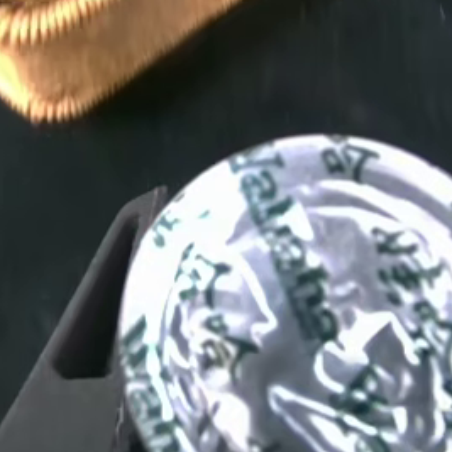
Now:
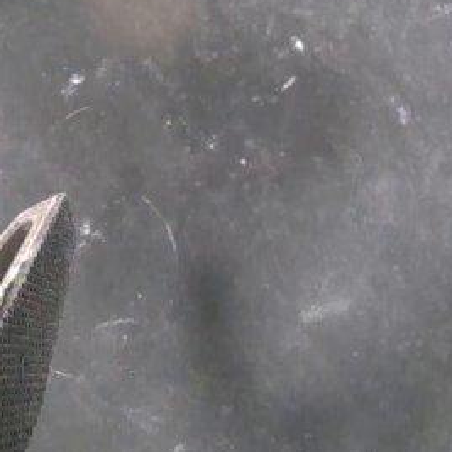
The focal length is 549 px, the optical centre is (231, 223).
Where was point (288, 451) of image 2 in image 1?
out of view
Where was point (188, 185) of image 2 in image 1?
out of view
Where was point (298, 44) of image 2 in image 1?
out of view
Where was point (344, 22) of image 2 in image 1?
out of view
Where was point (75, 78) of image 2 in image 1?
out of view
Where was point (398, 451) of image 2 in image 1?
out of view
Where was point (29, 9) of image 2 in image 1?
out of view
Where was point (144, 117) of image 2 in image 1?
out of view
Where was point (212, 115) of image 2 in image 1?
out of view
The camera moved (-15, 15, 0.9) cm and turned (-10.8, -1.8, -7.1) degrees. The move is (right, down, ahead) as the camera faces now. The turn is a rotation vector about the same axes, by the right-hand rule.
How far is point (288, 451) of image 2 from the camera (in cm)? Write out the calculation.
Match in image 1: out of view, so can't triangulate
Depth by eye ≈ 20.1 cm
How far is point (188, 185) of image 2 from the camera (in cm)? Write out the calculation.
Match in image 1: out of view, so can't triangulate
Depth by eye ≈ 20.4 cm
